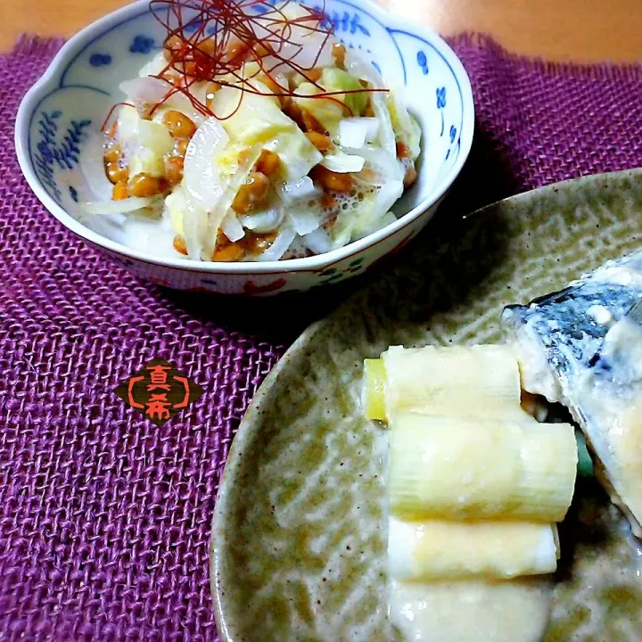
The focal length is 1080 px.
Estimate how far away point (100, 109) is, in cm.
31.9
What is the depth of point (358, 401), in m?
0.290
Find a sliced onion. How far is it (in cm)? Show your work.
Pixel: (226, 201)
Opposite edges: (201, 255), (257, 144)
Apparent size = sqrt((257 - 201)^2 + (255 - 144)^2) = 124 px
True size: about 3.3 cm
Distance = focal length * true size / apparent size = 1080 * 3.3 / 124 = 28.7 cm
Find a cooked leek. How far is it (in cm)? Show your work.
Pixel: (479, 468)
Opposite edges: (390, 463), (575, 473)
Apparent size = sqrt((575 - 390)^2 + (473 - 463)^2) = 185 px
True size: about 4.4 cm
Distance = focal length * true size / apparent size = 1080 * 4.4 / 185 = 25.7 cm
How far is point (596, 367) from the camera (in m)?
0.264
